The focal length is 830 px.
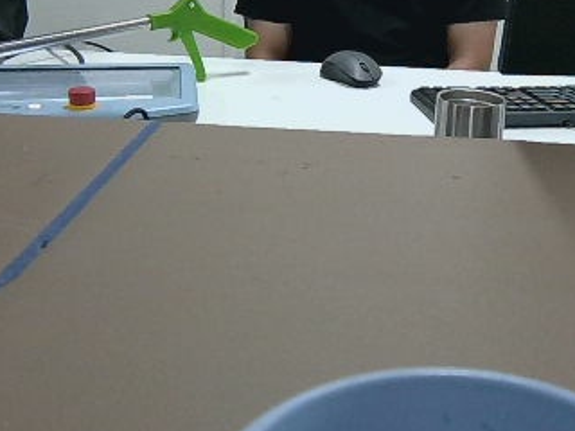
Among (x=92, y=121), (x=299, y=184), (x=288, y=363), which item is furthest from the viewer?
(x=92, y=121)

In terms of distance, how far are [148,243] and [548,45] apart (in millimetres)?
397

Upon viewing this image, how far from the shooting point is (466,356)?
34.9 cm

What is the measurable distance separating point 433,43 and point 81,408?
128.2cm

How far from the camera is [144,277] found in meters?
0.411

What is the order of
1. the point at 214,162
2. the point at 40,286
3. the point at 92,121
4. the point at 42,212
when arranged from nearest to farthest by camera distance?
the point at 40,286
the point at 42,212
the point at 214,162
the point at 92,121

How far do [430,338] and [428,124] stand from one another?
66.6 centimetres

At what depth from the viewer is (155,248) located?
44.0 centimetres

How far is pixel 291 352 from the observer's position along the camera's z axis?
35.2 centimetres

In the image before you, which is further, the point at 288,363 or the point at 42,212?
the point at 42,212

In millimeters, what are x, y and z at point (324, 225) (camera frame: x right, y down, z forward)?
(21, 5, 470)

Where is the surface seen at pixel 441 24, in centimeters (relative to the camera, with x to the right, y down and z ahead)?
(27.9, -34.8, 147.3)

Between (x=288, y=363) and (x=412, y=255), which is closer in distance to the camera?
(x=288, y=363)

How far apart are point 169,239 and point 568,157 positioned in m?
0.303

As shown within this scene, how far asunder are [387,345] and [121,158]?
27.8 centimetres

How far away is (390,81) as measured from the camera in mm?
1194

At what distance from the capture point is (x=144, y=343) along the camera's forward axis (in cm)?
35.7

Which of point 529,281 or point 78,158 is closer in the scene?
point 529,281

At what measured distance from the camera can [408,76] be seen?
122.7 cm

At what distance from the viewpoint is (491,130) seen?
2.129ft

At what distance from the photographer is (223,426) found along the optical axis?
307 millimetres

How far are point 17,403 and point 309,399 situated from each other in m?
0.150

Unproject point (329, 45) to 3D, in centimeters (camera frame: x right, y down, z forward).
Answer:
(7.7, -31.5, 152.3)
